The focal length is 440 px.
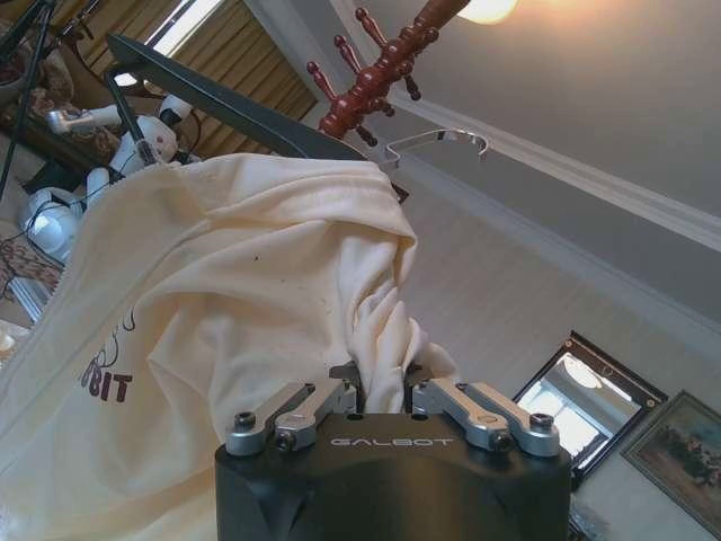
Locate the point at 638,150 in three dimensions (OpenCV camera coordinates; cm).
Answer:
(159.5, -69.8, 246.6)

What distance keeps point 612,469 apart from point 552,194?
199.8 cm

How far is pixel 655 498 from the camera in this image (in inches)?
110.81

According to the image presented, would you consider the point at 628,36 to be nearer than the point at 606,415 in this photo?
Yes

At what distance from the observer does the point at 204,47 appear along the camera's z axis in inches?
188.95

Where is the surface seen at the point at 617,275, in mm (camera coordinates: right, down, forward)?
(2110, 13, 3523)

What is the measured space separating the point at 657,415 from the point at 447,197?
274.4 centimetres

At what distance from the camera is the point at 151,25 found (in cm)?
434.1

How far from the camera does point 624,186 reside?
2.783m

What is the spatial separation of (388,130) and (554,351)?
306.7 centimetres

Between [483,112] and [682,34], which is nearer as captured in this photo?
[682,34]

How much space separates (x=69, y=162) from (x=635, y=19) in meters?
3.380

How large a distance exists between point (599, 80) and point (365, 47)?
2.189m

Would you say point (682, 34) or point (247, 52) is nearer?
point (682, 34)

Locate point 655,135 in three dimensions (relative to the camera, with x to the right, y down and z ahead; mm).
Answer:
(1565, -723, 2282)

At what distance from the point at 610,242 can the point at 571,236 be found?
1.419 feet

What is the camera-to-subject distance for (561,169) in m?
3.086

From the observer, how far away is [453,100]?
3.675 metres

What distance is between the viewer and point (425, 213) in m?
4.827

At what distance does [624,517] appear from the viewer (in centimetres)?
284.4

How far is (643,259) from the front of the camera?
3.086 metres

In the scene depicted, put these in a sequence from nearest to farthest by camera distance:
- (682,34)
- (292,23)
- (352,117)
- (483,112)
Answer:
(352,117) < (682,34) < (483,112) < (292,23)

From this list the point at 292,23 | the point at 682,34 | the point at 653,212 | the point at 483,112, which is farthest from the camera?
the point at 292,23
